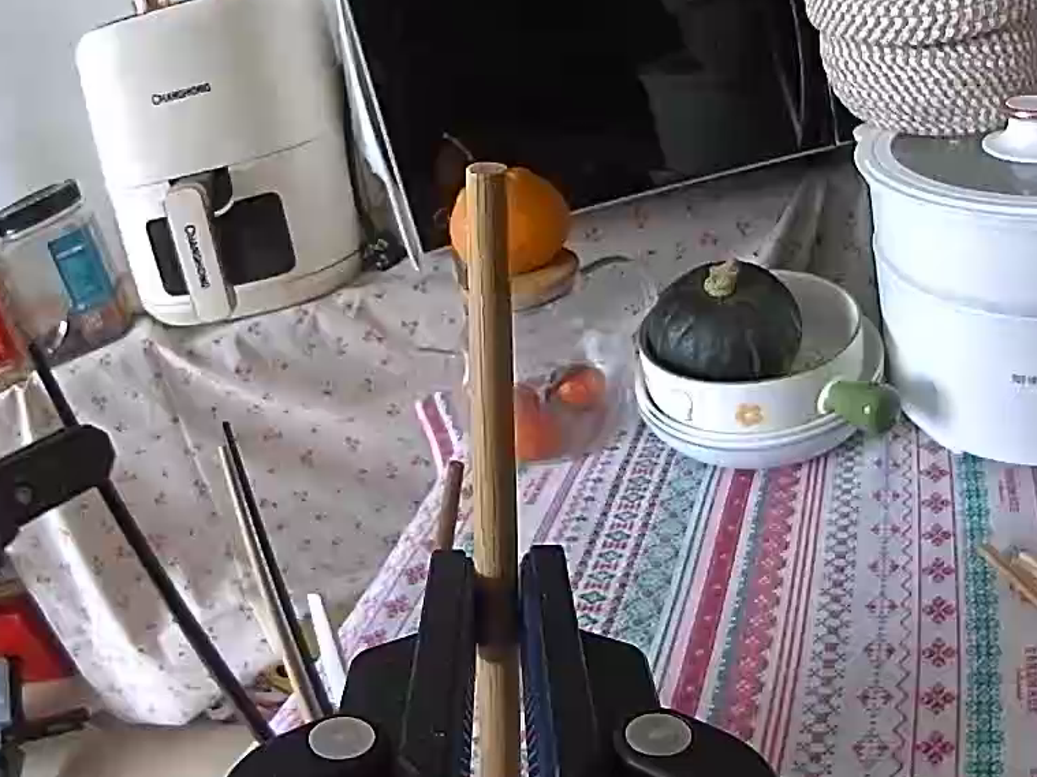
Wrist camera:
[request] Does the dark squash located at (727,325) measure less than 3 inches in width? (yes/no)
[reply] No.
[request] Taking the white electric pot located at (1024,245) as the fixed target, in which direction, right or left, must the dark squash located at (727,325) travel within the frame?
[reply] Right.
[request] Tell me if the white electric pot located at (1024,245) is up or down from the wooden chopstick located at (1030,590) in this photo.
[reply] Up.
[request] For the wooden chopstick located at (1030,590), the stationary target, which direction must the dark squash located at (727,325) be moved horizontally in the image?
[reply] Right.
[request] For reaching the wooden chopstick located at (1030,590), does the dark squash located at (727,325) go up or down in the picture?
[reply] Down.
